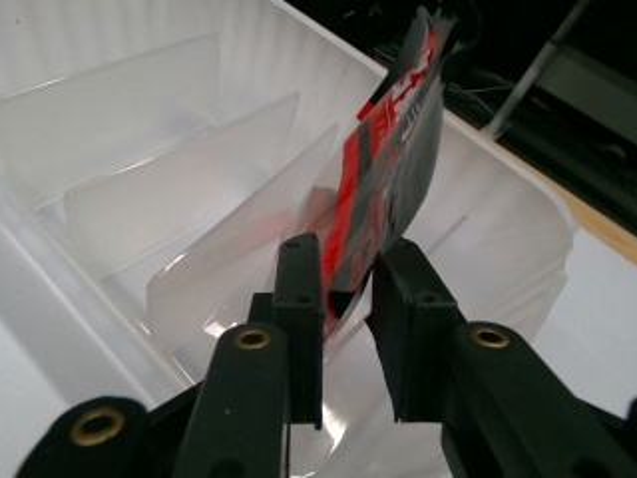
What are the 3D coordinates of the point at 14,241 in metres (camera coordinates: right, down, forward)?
(-0.143, 0.001, 0.198)

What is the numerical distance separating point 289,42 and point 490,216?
0.425 ft

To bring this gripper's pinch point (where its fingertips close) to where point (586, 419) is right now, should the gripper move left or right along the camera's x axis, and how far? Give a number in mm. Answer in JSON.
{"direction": "right", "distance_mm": 26}

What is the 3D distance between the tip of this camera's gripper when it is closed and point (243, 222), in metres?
0.07

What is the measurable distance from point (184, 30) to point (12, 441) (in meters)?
0.21

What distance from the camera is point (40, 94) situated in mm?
176

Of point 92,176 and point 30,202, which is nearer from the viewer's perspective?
point 30,202

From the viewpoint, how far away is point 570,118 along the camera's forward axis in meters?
1.83

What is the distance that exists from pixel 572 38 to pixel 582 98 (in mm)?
193

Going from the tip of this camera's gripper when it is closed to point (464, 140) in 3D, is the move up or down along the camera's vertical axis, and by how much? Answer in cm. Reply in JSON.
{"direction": "up", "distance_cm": 5.1}

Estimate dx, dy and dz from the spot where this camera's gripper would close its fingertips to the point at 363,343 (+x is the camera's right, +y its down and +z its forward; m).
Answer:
(0.016, 0.044, 0.103)

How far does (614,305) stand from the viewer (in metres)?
0.28

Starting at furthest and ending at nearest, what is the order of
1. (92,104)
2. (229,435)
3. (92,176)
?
(92,176), (92,104), (229,435)

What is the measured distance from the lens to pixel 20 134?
0.18 metres

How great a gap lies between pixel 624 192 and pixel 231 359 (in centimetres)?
204.1

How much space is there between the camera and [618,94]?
1372 mm

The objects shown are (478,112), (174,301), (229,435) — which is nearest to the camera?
(229,435)

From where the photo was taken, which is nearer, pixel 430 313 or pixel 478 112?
pixel 430 313

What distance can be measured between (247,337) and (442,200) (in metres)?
0.15

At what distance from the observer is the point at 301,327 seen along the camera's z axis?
75 millimetres

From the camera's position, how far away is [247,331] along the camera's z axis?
0.232ft

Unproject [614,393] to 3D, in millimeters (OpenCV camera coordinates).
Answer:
(164, 86, 242)

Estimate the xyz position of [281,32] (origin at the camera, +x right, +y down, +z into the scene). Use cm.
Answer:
(-1.9, -10.4, 21.8)

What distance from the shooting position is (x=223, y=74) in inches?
10.00

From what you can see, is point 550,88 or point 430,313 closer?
point 430,313

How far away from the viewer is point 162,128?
249mm

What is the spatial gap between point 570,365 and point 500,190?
0.13 m
